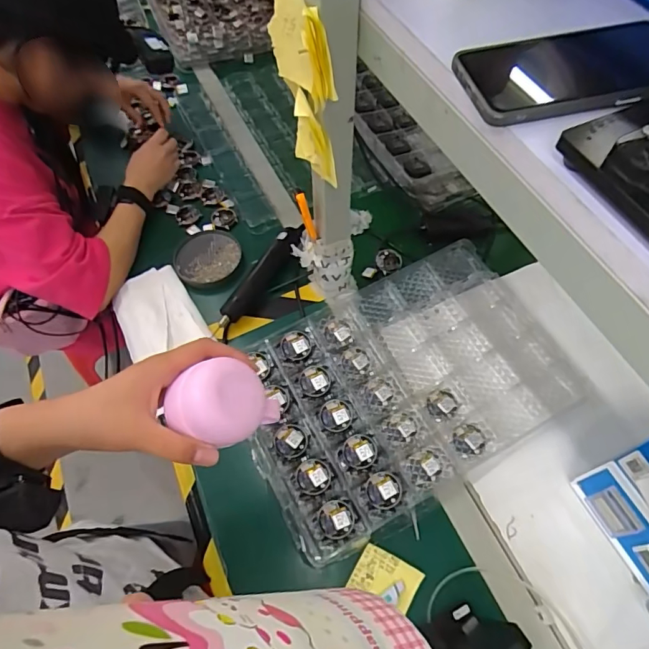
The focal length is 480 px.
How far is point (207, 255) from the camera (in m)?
0.81
